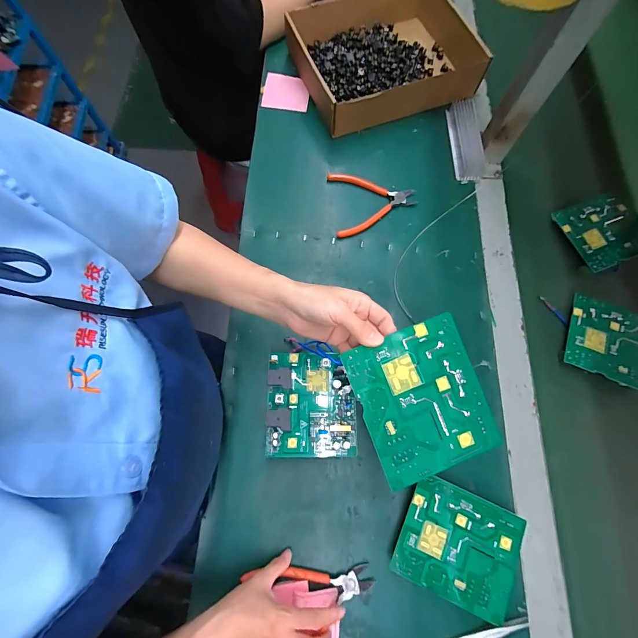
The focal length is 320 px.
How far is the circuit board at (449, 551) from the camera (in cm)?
38.4
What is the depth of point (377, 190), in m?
0.533
